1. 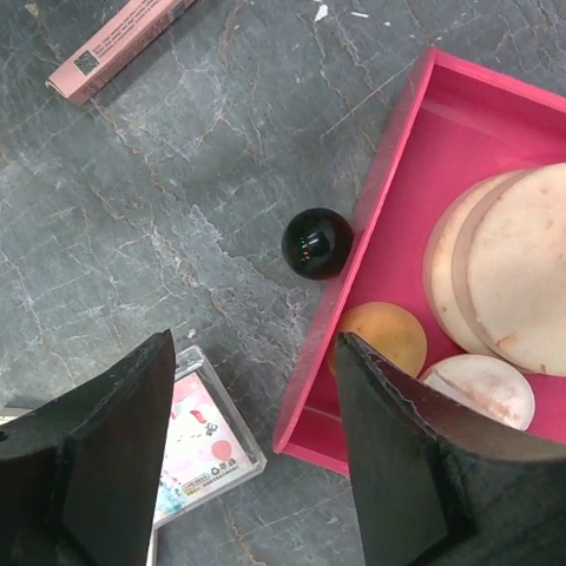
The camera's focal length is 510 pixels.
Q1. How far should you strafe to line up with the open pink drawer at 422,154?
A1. Right by 7.6 cm

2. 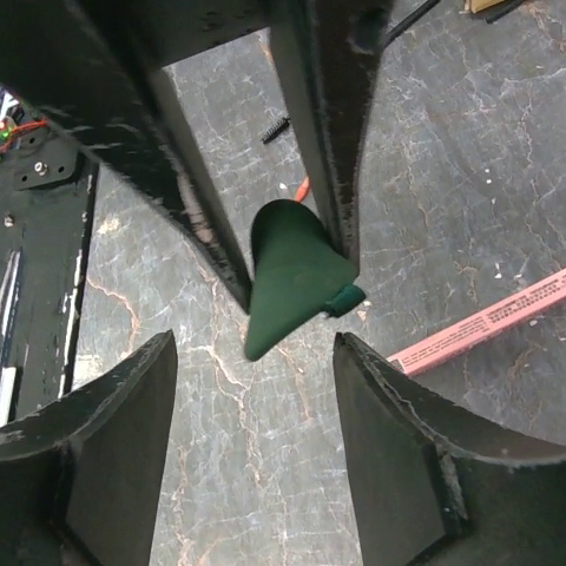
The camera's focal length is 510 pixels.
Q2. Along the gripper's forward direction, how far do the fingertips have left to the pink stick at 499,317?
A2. Approx. 6.9 cm

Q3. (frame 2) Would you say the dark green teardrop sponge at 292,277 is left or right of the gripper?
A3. Right

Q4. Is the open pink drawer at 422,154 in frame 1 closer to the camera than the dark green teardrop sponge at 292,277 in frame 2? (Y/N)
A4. N

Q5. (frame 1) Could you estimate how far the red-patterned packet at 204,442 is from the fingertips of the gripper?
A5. Approx. 8.9 cm

